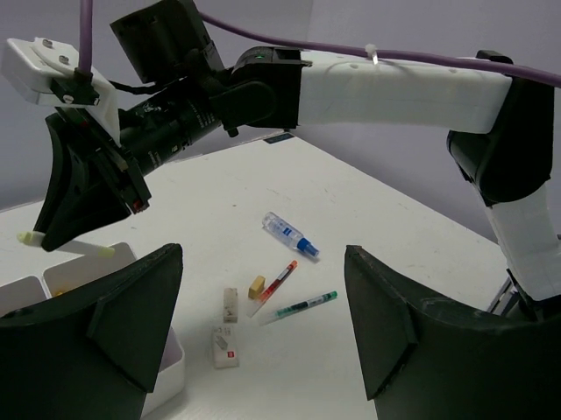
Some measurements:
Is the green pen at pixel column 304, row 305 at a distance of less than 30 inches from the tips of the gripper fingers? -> yes
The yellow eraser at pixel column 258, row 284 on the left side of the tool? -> yes
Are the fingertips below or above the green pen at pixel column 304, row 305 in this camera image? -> In the camera image, the fingertips are above the green pen at pixel column 304, row 305.
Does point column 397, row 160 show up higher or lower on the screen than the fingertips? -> In the photo, point column 397, row 160 appears higher than the fingertips.
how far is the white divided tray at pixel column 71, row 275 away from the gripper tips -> My estimate: 13.3 inches.
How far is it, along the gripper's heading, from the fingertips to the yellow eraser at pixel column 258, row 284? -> Approx. 6.9 inches.
